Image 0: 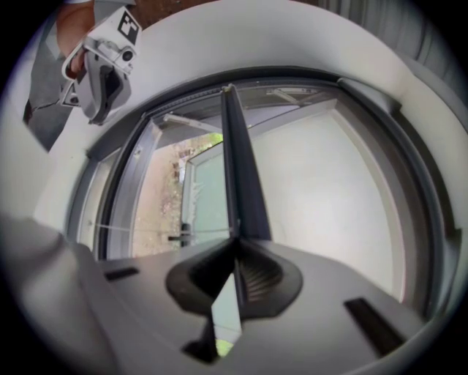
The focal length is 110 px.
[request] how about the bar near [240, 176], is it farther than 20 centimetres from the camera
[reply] no
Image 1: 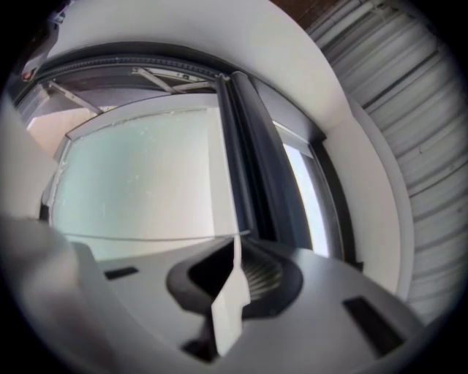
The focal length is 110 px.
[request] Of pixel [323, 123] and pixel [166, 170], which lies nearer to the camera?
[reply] pixel [166, 170]
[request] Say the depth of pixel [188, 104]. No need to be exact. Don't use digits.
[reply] thirty centimetres
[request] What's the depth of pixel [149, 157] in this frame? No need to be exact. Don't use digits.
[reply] twenty-four centimetres
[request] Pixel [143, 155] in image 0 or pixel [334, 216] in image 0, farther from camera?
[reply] pixel [143, 155] in image 0
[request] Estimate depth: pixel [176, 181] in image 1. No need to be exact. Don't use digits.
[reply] twenty-three centimetres
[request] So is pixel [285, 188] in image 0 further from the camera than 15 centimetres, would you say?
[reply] yes
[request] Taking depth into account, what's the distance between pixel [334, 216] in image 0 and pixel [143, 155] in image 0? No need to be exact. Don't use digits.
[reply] sixty-three centimetres
